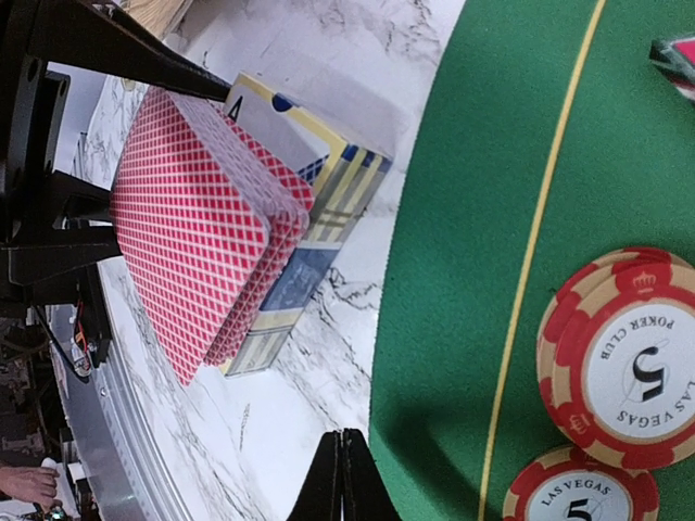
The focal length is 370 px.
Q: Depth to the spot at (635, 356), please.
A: 5.1 cm.
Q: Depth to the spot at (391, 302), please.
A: 10.1 cm.
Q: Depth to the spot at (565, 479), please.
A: 6.5 cm.
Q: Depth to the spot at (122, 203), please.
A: 12.9 cm.
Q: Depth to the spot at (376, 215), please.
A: 10.8 cm.
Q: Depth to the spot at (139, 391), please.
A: 23.9 cm.
